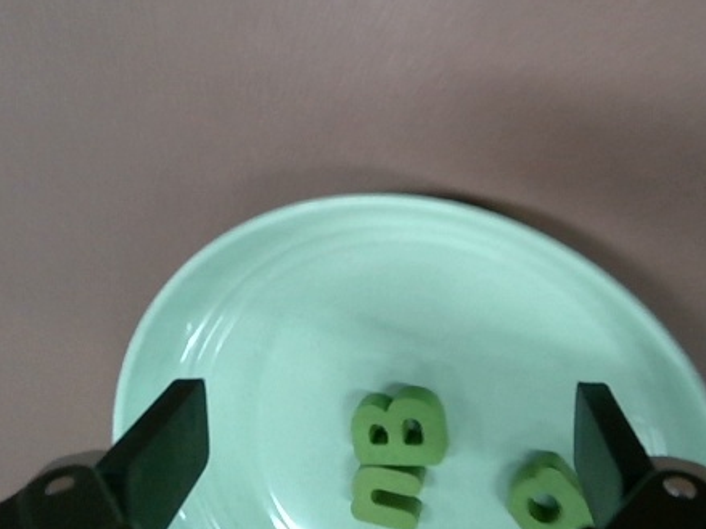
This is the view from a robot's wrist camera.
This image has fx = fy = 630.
(1) How wide must the gripper open to fit around the green letter seen at (398, 431)? Measure in cm. Format: JSON
Solution: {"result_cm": 3.2}
(2) Please report the distance between the lens and the green letter seen at (398, 431). Measure in cm. Format: JSON
Solution: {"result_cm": 20.5}
